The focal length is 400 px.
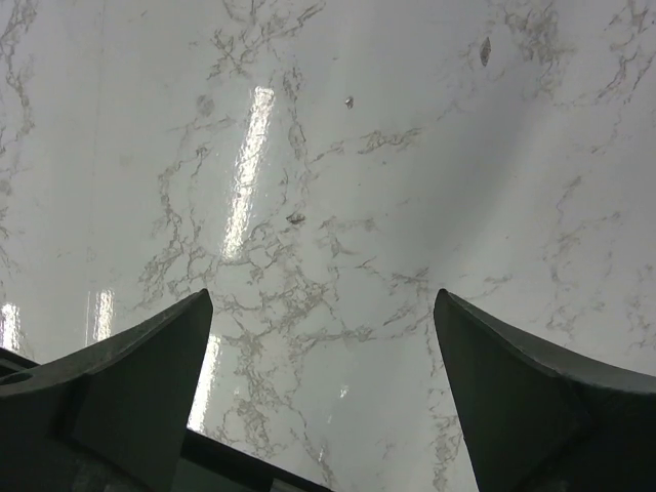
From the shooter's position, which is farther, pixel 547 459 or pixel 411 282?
pixel 411 282

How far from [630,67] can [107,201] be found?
34.7 cm

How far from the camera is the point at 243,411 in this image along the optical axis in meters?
0.34

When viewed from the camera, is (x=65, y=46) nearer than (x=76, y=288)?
Yes

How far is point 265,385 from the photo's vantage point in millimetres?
329

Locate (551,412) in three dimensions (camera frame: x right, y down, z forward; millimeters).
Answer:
(42, 31, 73)

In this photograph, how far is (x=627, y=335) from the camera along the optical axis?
0.25 metres

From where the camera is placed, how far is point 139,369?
0.09 metres

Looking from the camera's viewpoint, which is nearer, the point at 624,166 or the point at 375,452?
the point at 624,166

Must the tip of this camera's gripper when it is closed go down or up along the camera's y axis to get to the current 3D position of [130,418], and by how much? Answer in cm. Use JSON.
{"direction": "down", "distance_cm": 1.8}

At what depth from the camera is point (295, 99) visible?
0.25m

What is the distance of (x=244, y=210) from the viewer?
28.3 centimetres

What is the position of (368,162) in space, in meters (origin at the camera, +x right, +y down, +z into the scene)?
(0.027, -0.053, 0.254)

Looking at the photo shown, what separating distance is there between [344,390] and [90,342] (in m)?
0.23

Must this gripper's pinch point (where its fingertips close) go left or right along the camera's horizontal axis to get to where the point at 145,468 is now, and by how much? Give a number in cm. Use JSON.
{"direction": "left", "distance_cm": 4.2}

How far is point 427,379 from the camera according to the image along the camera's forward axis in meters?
0.29

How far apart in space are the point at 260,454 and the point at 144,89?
311mm

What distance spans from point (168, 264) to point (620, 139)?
30.9 cm

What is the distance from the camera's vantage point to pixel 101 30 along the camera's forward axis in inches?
10.37

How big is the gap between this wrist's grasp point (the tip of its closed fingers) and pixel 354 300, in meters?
0.14

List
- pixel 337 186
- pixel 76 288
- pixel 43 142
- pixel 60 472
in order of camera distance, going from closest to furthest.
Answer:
pixel 60 472 → pixel 337 186 → pixel 43 142 → pixel 76 288

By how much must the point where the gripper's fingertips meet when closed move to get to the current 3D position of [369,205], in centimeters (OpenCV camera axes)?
(3.0, -4.8, 11.4)

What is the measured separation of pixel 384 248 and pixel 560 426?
201 mm

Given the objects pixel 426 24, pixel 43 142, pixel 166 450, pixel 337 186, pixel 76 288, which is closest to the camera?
pixel 166 450

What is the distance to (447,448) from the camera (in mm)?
310

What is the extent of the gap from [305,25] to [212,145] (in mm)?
97

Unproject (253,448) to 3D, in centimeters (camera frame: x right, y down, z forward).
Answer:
(-6.4, 18.0, 35.5)
